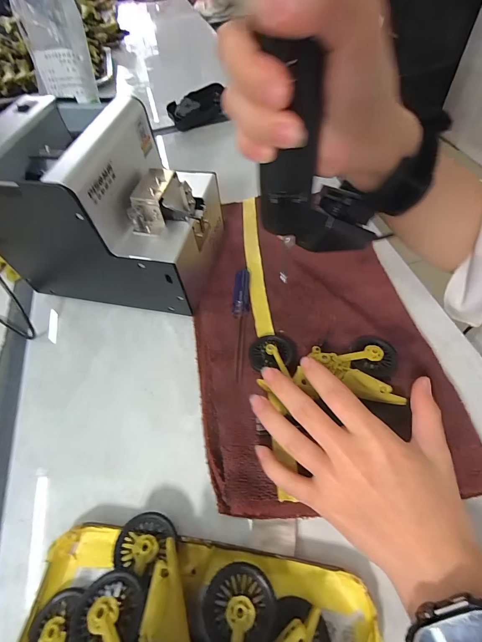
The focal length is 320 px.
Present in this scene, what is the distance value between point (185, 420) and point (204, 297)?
0.123 meters

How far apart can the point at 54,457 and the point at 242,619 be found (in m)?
0.183

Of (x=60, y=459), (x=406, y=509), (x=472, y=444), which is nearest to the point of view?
(x=406, y=509)

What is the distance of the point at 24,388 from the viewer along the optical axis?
0.290m

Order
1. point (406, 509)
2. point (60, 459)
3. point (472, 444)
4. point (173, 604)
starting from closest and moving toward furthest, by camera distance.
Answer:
point (173, 604) → point (406, 509) → point (472, 444) → point (60, 459)

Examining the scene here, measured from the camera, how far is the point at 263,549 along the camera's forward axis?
7.95 inches

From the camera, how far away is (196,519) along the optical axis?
8.48 inches

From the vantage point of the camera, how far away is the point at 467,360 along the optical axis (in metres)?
0.271

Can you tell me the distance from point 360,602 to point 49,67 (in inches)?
23.46

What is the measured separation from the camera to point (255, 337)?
0.290m

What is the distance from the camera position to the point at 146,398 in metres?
0.279

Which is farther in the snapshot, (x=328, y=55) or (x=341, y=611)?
(x=341, y=611)

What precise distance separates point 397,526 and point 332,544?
51 mm

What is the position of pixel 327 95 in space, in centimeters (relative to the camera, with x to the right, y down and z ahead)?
(4.2, -11.1, 15.5)

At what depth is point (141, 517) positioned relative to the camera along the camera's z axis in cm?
21.8

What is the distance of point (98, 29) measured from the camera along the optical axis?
2.564ft

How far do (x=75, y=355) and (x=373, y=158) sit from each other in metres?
0.297

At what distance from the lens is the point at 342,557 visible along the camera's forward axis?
20.5cm

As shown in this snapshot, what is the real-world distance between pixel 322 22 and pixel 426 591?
0.267 metres

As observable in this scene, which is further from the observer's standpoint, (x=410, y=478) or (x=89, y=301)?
(x=89, y=301)

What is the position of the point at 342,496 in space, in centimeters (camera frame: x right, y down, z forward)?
(6.2, 10.8, 19.4)

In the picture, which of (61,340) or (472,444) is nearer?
(472,444)

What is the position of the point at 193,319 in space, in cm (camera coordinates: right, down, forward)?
(-4.6, -0.1, 31.0)
